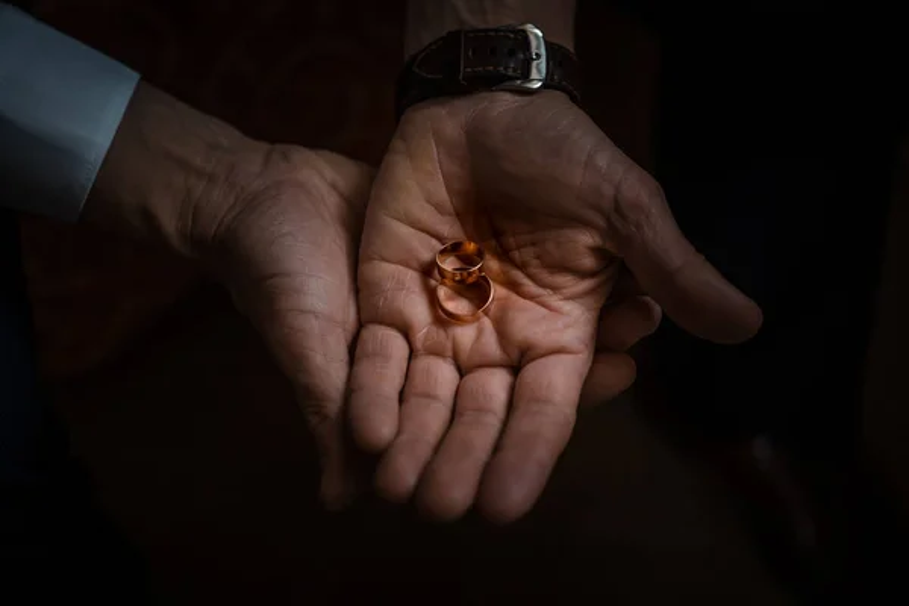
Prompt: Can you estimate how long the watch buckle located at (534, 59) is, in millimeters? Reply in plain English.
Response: close to 24 mm

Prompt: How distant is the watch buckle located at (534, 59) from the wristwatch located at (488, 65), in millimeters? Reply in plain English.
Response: About 17 mm apart.

